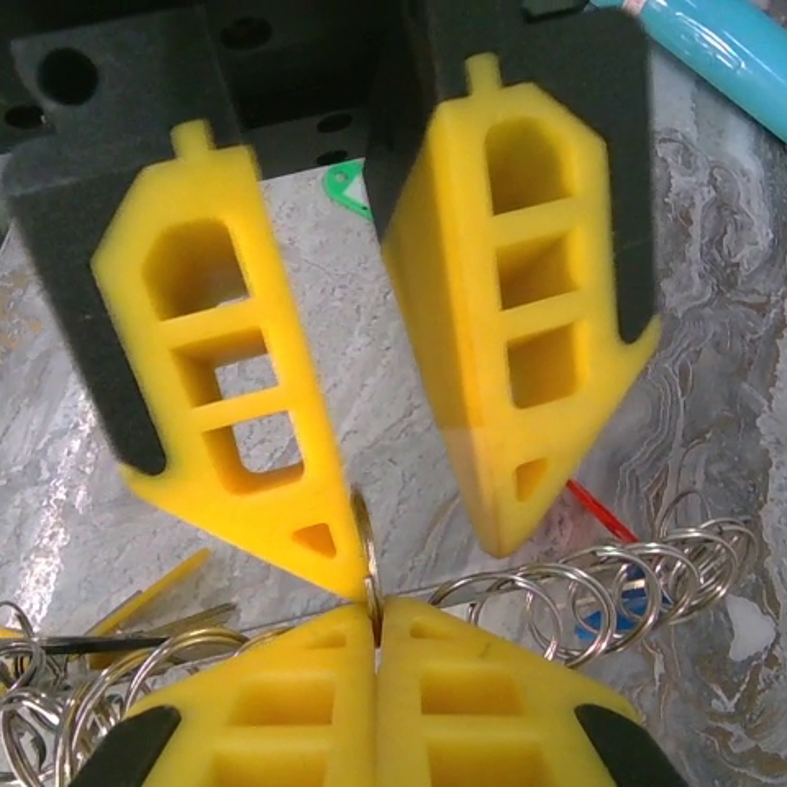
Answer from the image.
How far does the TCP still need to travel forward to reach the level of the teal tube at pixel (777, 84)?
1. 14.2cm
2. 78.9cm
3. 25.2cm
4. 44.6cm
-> 3.
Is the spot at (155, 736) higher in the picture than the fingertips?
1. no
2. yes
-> 1.
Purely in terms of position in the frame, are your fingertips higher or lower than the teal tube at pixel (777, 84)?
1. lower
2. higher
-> 1.
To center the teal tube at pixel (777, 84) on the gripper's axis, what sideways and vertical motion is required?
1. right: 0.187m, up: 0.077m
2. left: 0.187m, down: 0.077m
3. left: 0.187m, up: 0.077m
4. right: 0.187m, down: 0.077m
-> 1.
